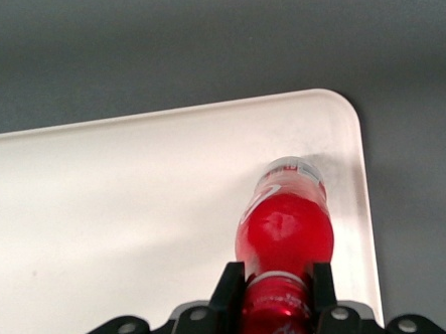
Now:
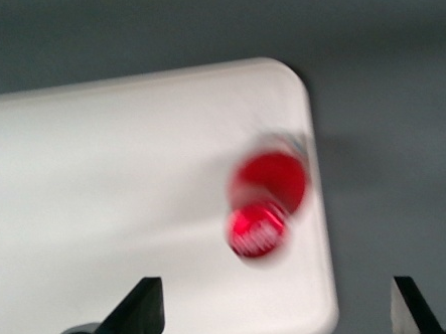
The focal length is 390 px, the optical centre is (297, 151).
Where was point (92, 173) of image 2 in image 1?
[141, 202]
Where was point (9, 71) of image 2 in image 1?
[67, 101]
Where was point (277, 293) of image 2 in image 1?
hidden
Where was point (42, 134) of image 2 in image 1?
[95, 162]
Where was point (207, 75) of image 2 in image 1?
[260, 105]
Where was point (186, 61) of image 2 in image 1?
[239, 91]
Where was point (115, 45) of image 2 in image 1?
[169, 75]
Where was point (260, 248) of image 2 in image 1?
moved
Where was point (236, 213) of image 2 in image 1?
moved
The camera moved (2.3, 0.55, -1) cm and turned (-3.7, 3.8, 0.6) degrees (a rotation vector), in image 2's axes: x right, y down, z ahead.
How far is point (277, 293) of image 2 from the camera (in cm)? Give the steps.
In image 1: hidden, so can't triangulate
Estimated depth ≈ 36.3 cm
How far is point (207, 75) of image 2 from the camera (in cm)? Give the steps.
In image 1: (260, 105)
Lens distortion: small
Corrected for the turn = (260, 105) rotated by (3.7, -3.8, -0.6) degrees = (233, 79)
Shift in x = 233 - 207 = 26 px
Pixels from centre = 233 - 297 = -64 px
Depth = (focal length * move right - pixels from centre * move ahead) / shift = (390 * 2.3 - (-64) * (-1)) / 26 = (897 - 64) / 26 = 833 / 26 = 32.0 cm
